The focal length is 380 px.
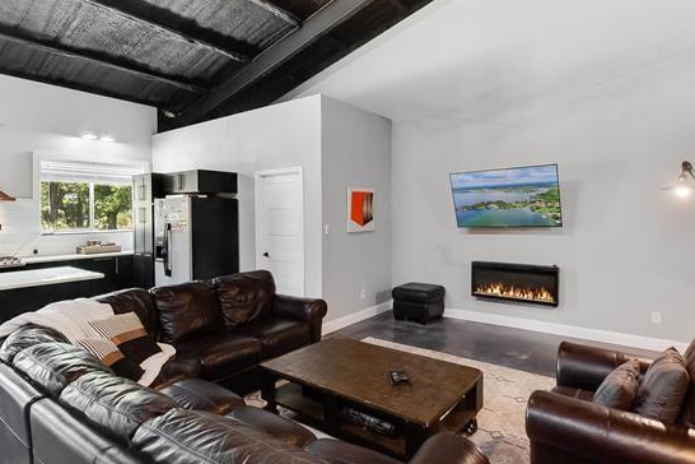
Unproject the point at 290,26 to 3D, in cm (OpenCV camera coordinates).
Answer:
(-73, -268, 492)

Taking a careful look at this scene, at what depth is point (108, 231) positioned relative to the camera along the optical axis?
683 centimetres

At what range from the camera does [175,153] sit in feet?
22.5

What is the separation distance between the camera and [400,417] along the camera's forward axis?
6.78 feet

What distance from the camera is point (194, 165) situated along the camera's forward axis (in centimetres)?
663

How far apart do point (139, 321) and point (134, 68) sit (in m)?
4.46

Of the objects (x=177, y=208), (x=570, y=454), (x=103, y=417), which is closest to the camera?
(x=103, y=417)

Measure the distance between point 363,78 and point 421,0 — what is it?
1.14 m

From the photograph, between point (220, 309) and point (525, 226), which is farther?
point (525, 226)

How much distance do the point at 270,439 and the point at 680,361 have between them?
1912mm

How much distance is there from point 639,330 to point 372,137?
4.15 metres

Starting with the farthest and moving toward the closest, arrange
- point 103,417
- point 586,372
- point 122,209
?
point 122,209, point 586,372, point 103,417

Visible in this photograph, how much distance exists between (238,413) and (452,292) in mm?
4147

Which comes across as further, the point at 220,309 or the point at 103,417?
the point at 220,309

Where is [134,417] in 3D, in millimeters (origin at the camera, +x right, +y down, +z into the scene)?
(-658, 571, 1238)

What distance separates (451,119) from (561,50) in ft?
5.75

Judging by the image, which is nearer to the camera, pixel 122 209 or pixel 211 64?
pixel 211 64

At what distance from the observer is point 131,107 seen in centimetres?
689

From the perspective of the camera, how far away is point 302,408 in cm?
270

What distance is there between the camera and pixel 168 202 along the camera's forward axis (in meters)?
5.88

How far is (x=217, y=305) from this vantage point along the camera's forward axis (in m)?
3.69

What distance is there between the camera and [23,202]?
5.83 meters

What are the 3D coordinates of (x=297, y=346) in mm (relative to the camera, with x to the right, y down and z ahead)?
(-467, 1069, 3682)
